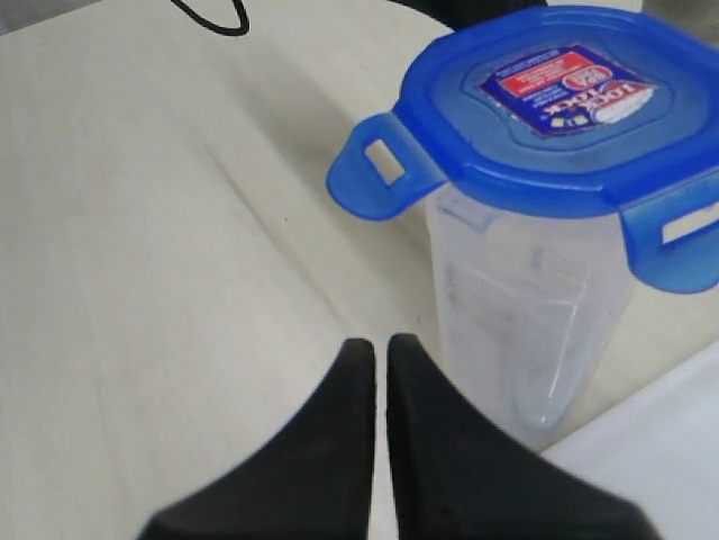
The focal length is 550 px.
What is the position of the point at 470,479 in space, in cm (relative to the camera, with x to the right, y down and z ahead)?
(1.3, 2.6, 6.3)

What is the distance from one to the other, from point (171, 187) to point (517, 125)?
1.100 ft

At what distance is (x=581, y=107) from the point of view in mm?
141

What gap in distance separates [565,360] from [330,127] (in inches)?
11.79

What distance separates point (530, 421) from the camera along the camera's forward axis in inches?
9.84

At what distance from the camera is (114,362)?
324 millimetres

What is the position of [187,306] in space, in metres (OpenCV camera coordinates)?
(-0.106, 0.036, 0.345)

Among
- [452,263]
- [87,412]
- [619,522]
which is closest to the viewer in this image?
[619,522]

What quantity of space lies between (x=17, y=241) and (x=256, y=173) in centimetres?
17.6

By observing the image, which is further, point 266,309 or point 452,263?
point 266,309

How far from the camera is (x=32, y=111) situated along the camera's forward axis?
0.52 m

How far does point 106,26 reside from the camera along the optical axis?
615mm

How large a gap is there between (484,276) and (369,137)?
58 mm

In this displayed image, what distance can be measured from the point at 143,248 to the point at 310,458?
0.34m

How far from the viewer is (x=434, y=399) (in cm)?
8.6

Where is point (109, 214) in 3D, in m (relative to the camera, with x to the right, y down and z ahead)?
(-0.182, -0.025, 0.409)

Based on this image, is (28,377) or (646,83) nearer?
(646,83)

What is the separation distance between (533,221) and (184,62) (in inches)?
19.23

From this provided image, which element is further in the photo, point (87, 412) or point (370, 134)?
point (87, 412)

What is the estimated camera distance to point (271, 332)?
12.80 inches

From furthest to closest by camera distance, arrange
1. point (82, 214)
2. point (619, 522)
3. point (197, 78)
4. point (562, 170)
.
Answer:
1. point (197, 78)
2. point (82, 214)
3. point (562, 170)
4. point (619, 522)

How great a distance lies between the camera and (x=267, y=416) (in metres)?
0.29

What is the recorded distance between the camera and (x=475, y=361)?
221 millimetres
